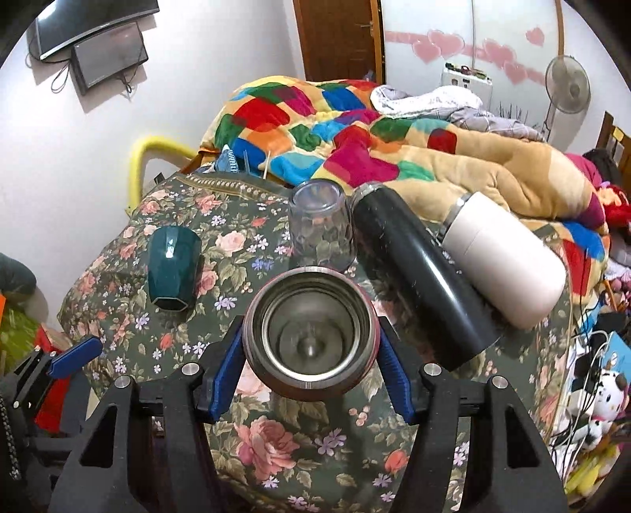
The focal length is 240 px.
### Which one is more distant from the lens: point column 316, row 191 or the colourful quilt at column 355, row 130?
The colourful quilt at column 355, row 130

### Estimate the true distance between the white flask at column 509, row 253 and the black flask at column 422, row 272. (in inches) No need to be exact. Write numbers in words.
Three inches

### Find the real distance, not the image one, between the red steel-lined cup at column 312, row 336 and the colourful quilt at column 355, row 130. (in inches) No need to be exact. Write numbers in words.
Twenty-four inches

### Compare the depth of the black flask at column 422, row 272 and the red steel-lined cup at column 312, row 336; which is closer to the camera?
The red steel-lined cup

### Calculate the distance from point column 500, row 232 to point column 316, row 191. (in inches) No need to be exact. Write numbers in words.
Seven inches

### what is distance of the white flask at column 509, row 253 to the camera
(in inches) No need to be exact. Write numbers in words.
Six inches

### Guess how far point column 276, row 136 is from the lens. (in inches) No need to be exact. Write numbers in words.
Twenty-four inches

